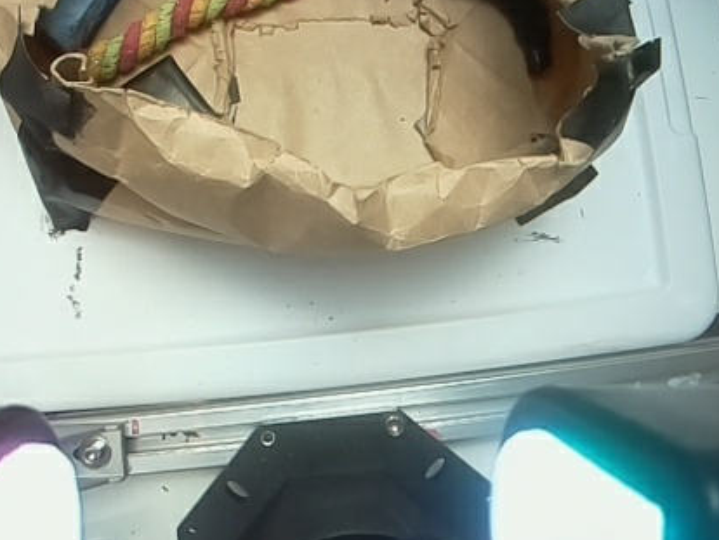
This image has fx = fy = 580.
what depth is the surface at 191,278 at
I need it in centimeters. About 29.0 centimeters.
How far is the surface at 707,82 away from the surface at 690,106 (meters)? Estimated: 0.019 meters.
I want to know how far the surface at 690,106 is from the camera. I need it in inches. About 12.8 inches.
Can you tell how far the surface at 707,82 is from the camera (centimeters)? 32.8 centimeters or so.
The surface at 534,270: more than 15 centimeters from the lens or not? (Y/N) Y.
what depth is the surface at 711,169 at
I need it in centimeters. The surface at 711,169 sits about 32.6 centimeters away.
